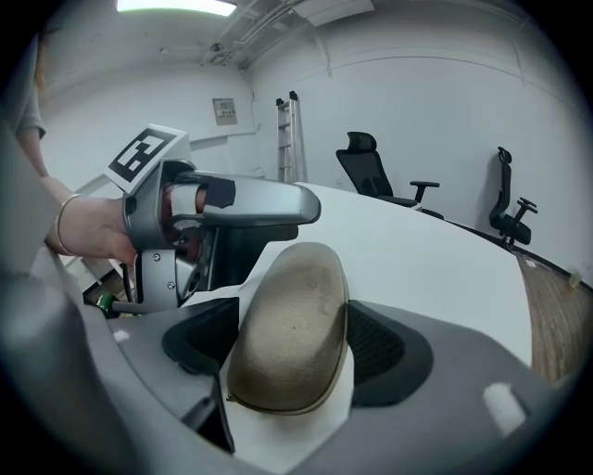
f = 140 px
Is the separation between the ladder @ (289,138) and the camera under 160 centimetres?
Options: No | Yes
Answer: No
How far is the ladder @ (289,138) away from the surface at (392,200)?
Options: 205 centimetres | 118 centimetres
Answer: 205 centimetres
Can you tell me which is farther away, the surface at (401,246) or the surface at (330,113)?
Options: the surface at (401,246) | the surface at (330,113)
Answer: the surface at (330,113)
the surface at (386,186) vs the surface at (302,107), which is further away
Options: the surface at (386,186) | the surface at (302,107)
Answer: the surface at (302,107)
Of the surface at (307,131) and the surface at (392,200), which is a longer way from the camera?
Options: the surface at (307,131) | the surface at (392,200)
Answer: the surface at (307,131)
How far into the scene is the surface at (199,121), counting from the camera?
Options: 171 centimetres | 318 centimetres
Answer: 171 centimetres
